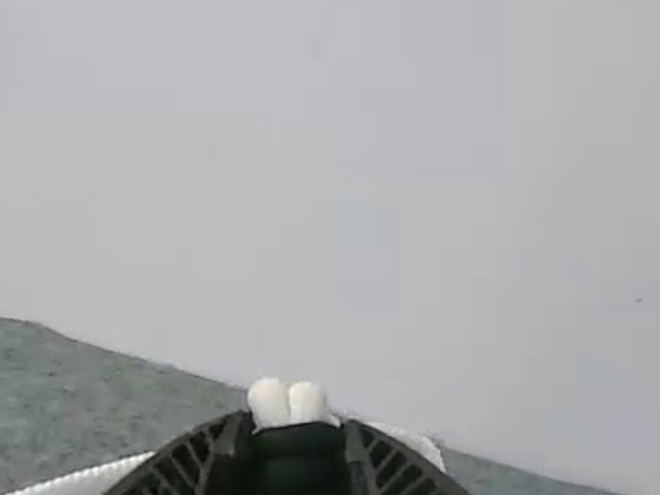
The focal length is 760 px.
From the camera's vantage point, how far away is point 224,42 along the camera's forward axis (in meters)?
0.446

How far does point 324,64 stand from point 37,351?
0.270 meters

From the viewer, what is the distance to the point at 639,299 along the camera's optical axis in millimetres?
413

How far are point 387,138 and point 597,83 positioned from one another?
0.115 m

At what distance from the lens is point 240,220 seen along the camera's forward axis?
0.473 metres

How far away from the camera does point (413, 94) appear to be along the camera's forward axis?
0.419 meters

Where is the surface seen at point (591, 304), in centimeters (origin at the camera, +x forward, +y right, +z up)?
(42.2, 14.7, -3.2)

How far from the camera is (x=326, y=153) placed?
445 mm

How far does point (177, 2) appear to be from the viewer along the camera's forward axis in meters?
0.448

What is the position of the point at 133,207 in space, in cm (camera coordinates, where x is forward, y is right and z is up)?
(48.8, -12.5, 2.6)

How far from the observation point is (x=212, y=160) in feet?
1.532

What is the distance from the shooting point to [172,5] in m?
0.449

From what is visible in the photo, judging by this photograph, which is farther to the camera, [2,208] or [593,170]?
[2,208]

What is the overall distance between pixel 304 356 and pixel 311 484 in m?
0.374

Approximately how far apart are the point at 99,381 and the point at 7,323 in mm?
99

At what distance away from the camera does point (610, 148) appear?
39.2 cm

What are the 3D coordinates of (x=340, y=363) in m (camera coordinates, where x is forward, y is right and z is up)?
(0.485, 0.006, -0.075)

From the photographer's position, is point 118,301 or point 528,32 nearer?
point 528,32

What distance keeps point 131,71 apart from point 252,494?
15.37 inches

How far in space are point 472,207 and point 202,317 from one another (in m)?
0.193
